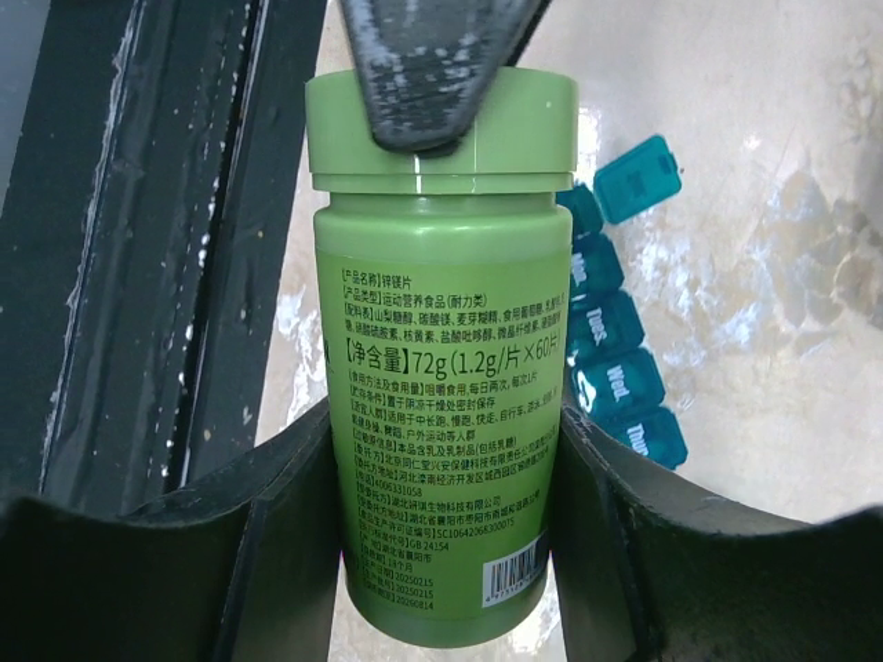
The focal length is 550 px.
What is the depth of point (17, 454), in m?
0.272
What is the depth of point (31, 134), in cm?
28.9
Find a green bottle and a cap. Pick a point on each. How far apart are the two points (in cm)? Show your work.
Green bottle: pixel (442, 359), depth ≈ 9.0 cm
Cap: pixel (531, 131), depth ≈ 8.4 cm
Gap across the image ≈ 3.8 cm
Depth gap = 9.0 − 8.4 = 0.6 cm
Distance = √(gap across the image² + depth gap²) = √(3.8² + 0.6²) = 3.8 cm
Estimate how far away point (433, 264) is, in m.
0.085
